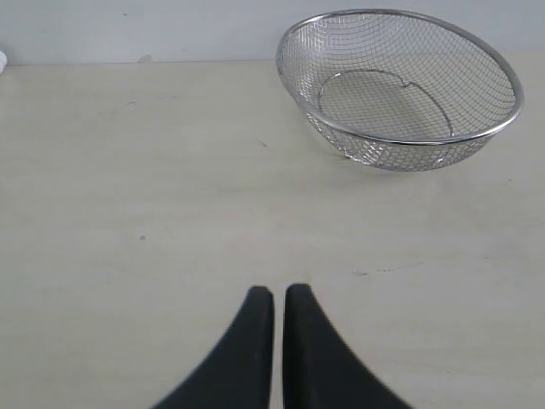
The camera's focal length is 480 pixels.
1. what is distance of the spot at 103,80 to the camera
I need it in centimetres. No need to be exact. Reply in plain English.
That's 62 centimetres.
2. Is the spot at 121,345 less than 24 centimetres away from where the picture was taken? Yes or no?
no
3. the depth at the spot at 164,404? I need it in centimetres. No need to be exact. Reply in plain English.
Approximately 7 centimetres.
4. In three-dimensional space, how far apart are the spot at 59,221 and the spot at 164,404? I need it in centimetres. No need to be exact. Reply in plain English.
I'd say 38 centimetres.
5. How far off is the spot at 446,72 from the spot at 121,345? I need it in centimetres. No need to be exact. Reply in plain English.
I get 44 centimetres.
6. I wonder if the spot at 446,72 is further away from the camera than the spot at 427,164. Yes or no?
yes
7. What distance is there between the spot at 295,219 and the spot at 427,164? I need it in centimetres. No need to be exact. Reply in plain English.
Close to 12 centimetres.
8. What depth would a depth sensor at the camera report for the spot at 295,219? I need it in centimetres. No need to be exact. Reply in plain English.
That's 39 centimetres.
